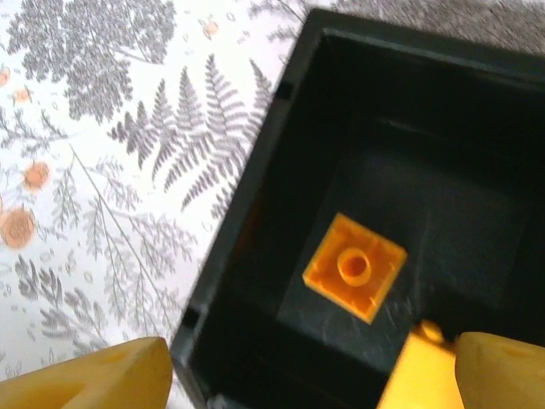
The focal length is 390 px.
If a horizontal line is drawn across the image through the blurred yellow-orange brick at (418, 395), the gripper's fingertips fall above it.
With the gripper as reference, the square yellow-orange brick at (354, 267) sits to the right.
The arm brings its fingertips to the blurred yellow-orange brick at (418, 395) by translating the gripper 4 cm right, 6 cm down and 4 cm forward.
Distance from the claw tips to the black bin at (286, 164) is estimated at 8 cm.
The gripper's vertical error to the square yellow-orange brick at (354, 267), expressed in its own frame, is 2 cm down.
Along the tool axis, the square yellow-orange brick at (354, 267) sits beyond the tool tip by 7 cm.
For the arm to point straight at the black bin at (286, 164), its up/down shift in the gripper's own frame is 2 cm up.
